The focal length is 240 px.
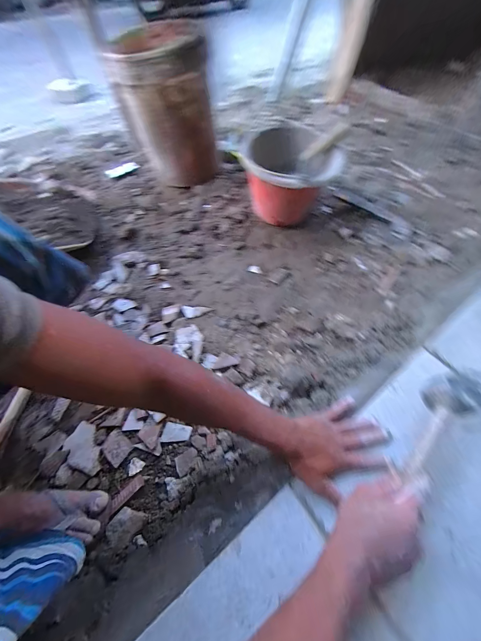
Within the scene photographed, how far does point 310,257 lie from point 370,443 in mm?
527

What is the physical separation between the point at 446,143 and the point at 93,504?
1.730 m

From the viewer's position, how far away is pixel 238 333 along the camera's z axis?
63.0cm

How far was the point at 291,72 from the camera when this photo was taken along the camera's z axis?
1943 mm

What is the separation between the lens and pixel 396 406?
46.0cm

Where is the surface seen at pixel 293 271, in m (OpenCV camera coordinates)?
(0.160, -0.148, 0.725)

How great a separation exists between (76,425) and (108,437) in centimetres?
8.2

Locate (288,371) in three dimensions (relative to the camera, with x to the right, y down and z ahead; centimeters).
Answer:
(11.5, 12.2, 57.3)

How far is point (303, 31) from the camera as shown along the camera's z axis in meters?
1.662

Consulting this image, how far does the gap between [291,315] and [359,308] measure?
0.195 meters

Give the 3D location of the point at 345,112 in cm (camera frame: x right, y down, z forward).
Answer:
(59.9, -119.4, 137.5)

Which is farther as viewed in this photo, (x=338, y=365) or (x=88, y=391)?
(x=338, y=365)

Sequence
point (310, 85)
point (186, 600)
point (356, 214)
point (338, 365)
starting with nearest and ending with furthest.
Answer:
point (186, 600)
point (338, 365)
point (356, 214)
point (310, 85)

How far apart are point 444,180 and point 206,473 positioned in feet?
4.206

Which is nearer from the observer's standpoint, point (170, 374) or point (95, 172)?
point (170, 374)

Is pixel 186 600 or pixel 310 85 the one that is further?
pixel 310 85

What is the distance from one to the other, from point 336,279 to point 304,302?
13.9 centimetres

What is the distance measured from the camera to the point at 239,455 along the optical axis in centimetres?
46.9

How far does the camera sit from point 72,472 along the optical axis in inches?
19.29

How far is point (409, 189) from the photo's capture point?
3.030 ft

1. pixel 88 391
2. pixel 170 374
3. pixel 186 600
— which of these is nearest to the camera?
pixel 88 391

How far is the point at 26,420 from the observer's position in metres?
0.541

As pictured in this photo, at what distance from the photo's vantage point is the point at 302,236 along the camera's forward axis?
791 millimetres
